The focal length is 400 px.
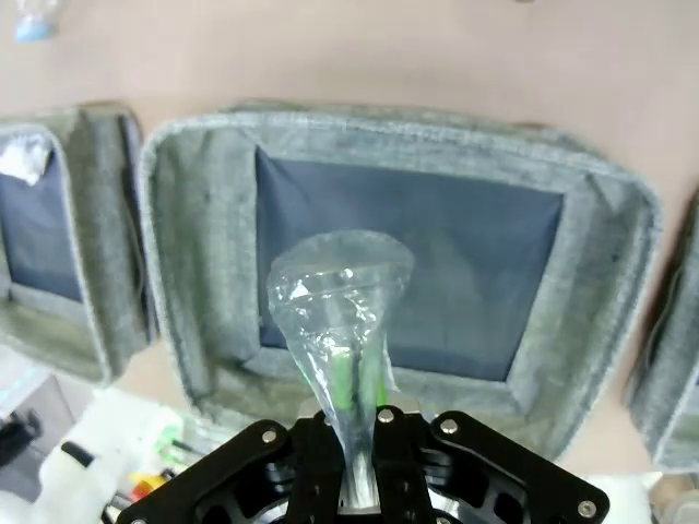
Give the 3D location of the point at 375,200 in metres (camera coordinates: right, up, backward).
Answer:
(0.018, 0.048, -0.258)

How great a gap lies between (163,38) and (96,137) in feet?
0.29

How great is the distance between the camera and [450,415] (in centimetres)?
10.3

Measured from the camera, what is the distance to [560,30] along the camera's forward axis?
0.637ft

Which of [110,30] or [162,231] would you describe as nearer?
[162,231]

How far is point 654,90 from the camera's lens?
19.3cm

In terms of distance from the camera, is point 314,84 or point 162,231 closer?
point 162,231

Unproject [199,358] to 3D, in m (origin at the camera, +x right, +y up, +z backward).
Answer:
(-0.109, -0.062, -0.274)

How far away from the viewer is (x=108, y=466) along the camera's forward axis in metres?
0.46

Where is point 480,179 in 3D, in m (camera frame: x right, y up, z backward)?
(0.084, 0.060, -0.240)

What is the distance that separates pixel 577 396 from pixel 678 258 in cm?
13.5

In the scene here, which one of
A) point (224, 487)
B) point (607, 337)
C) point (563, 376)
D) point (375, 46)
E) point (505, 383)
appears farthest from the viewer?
point (505, 383)

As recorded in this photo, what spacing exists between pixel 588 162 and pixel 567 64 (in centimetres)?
9.6

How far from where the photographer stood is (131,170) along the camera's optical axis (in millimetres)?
274

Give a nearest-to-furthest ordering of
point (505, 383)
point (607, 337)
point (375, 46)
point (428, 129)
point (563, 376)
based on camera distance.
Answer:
1. point (428, 129)
2. point (607, 337)
3. point (375, 46)
4. point (563, 376)
5. point (505, 383)

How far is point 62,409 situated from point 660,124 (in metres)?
2.73

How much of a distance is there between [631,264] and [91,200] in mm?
339

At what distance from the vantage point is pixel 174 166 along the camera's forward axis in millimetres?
210

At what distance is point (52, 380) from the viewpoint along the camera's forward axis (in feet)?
5.88

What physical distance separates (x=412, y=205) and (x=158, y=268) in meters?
0.16

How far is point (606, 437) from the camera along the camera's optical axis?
311mm

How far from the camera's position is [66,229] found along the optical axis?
1.046 feet

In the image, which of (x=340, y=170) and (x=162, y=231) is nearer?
(x=162, y=231)
